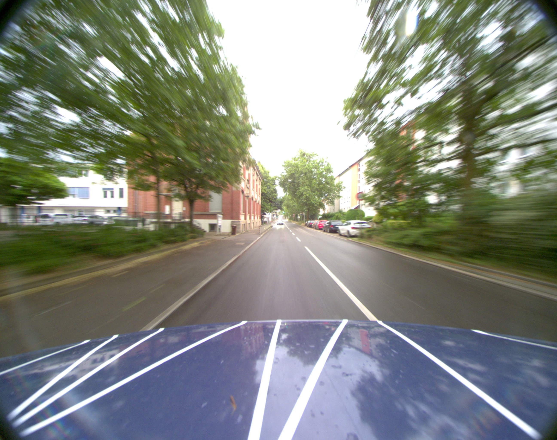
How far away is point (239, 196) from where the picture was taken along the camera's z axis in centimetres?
2069

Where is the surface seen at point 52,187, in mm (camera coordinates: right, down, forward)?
(-18540, -2854, 15936)

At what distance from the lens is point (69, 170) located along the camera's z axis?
34.4 feet

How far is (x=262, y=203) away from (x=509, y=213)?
40345 millimetres

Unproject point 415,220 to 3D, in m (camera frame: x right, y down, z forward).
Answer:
(6.62, -0.07, 9.51)

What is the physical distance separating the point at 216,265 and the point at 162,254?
3140mm

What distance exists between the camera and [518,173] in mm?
8801

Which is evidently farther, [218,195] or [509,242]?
[218,195]

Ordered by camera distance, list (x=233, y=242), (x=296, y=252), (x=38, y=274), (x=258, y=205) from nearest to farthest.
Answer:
(x=38, y=274)
(x=296, y=252)
(x=233, y=242)
(x=258, y=205)

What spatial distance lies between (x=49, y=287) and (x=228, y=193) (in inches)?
519

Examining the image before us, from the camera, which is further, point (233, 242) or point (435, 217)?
point (233, 242)

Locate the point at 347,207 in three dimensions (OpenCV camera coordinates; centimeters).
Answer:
(1794, -399, 5160)

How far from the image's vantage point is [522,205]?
512 cm

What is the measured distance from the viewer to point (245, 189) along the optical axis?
79.4 feet

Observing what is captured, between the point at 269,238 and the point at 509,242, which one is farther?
the point at 269,238

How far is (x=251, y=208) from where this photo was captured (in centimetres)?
2839

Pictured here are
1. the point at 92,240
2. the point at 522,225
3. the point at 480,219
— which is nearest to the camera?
the point at 522,225

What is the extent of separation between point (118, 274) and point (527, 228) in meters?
10.3

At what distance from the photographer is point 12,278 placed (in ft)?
14.3

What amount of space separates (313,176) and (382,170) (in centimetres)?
3725

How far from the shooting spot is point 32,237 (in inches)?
210

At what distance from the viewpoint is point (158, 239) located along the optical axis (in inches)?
372

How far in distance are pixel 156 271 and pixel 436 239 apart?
375 inches
